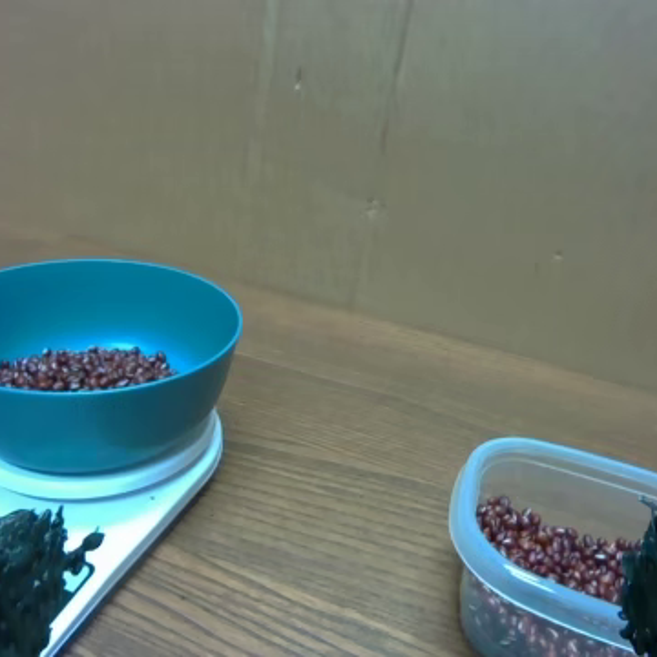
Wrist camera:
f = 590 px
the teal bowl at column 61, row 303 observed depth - 39.5 cm
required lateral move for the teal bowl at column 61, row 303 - Left
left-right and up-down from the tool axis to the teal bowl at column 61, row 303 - Left by 19.8 cm, then down by 7.9 cm
